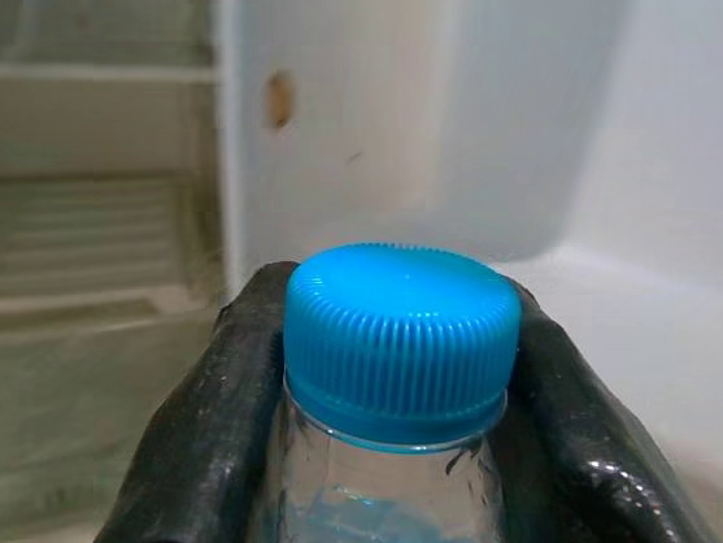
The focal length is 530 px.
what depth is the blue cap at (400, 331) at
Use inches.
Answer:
Approx. 2.3 in.
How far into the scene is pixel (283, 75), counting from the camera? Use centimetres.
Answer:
Approx. 14.2 cm.
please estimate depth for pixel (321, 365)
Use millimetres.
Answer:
Approx. 62 mm.
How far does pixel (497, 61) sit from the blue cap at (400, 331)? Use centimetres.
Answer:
Approx. 13.5 cm.
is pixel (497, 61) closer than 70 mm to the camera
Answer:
No.
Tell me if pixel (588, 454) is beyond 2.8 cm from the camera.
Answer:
Yes.
